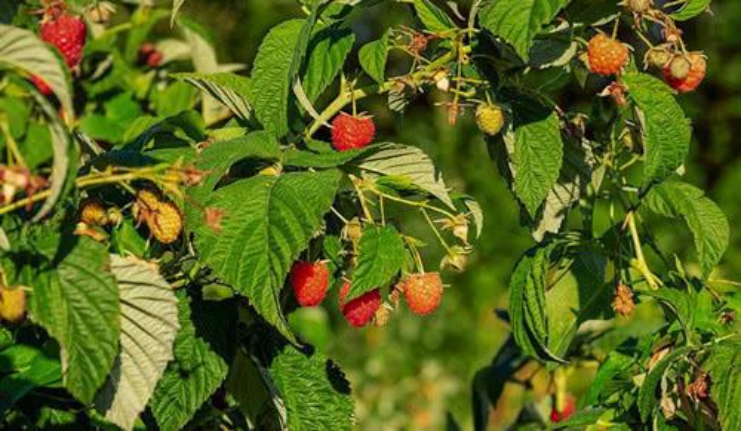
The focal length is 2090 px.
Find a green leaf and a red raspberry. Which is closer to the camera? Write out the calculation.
Green leaf: at (266, 233), depth ≈ 85.0 cm
Red raspberry: at (65, 36), depth ≈ 94.1 cm
Depths: 85.0 < 94.1
Closer to the camera: green leaf
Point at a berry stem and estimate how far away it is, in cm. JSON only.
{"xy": [412, 203], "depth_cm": 89.8}
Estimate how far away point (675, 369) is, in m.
0.958
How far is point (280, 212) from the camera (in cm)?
85.1
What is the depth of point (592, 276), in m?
1.037
